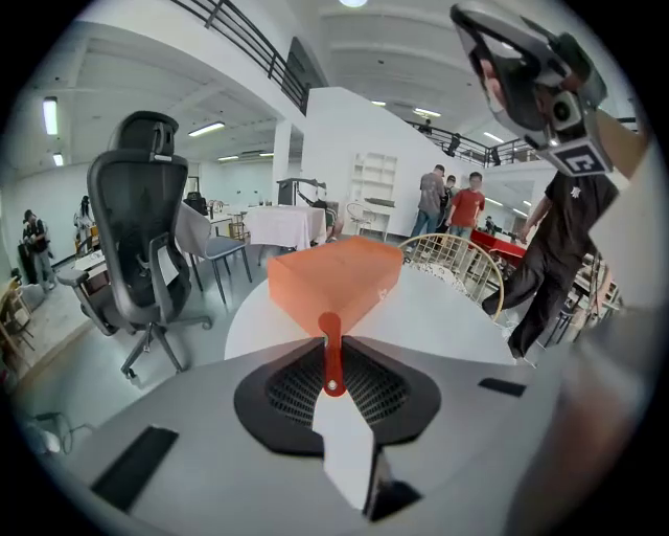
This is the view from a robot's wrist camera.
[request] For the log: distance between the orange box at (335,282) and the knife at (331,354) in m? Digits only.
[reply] 0.11
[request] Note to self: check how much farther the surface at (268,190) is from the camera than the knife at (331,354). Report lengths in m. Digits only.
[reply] 4.20
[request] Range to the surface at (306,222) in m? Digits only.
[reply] 1.22
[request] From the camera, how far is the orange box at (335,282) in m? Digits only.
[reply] 0.20
